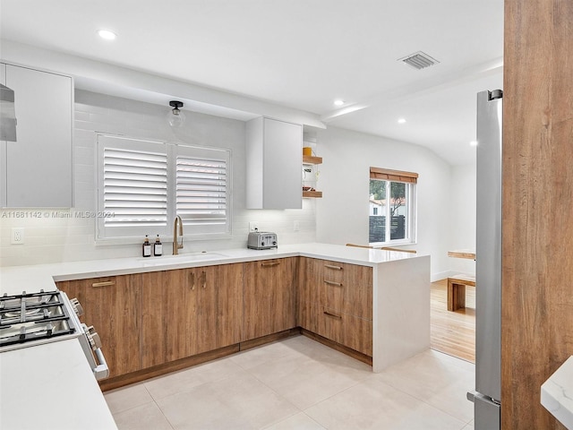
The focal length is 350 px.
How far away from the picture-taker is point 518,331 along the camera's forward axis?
1.02m

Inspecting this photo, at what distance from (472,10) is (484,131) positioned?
1342mm

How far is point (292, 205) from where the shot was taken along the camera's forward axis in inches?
154

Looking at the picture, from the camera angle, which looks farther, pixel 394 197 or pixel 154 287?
pixel 394 197

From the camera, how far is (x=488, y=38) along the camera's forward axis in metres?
2.41

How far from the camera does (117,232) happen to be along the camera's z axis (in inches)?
121

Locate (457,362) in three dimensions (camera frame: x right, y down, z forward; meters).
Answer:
(1.45, 1.25, 2.99)

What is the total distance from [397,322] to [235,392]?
4.66ft

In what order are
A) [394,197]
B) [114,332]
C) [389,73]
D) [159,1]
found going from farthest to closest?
[394,197]
[389,73]
[114,332]
[159,1]

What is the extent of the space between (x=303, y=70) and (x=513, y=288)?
2.44 metres

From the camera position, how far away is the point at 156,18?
2.15m

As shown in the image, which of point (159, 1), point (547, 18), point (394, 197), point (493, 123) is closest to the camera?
point (547, 18)

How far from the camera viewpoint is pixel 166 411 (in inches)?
89.4

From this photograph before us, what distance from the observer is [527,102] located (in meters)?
1.00

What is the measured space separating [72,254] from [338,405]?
236 cm

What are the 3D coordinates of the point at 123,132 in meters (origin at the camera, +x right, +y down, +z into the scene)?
(-1.44, -0.73, 3.11)

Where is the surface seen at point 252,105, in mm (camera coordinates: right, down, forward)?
(-344, -1124, 3605)

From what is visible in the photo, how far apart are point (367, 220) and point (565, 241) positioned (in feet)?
13.8

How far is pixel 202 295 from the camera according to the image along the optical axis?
2910 mm

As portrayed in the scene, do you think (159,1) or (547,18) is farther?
(159,1)

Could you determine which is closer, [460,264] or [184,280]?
[184,280]

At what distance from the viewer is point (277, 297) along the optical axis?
3.38 m

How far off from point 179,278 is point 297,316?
1.31 m
